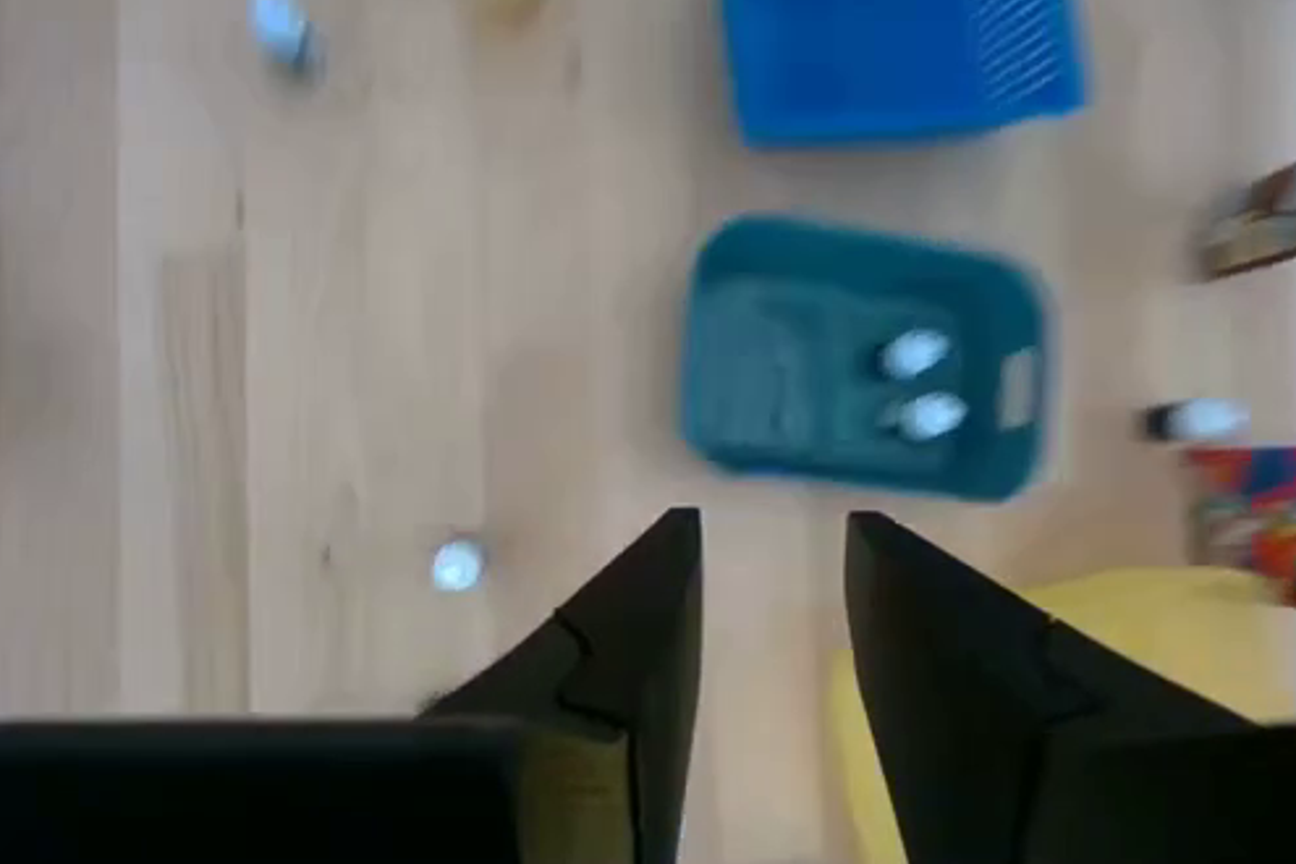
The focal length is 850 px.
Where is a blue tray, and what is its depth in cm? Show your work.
Location: (807, 291)
Edge pixels: (687, 336), (1049, 379)
Size in pixels = √((1049 - 687)² + (379 - 336)²) = 365 px
Physical size ≈ 15.5 cm
Distance = focal length × physical size / size in pixels = 850 × 15.5 / 365 = 36.1 cm
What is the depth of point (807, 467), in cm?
38.2
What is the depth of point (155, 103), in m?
0.345
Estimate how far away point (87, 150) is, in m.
0.339
